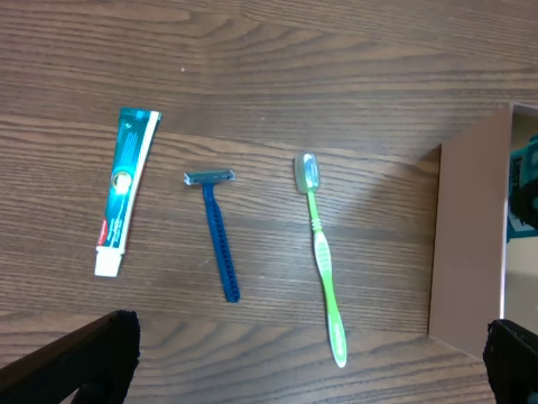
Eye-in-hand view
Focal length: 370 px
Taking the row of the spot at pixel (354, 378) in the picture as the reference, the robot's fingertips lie above it.
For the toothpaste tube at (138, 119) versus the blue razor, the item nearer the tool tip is the blue razor.
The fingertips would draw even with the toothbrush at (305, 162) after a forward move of 23 centimeters.
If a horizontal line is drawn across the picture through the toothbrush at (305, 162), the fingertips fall below it.
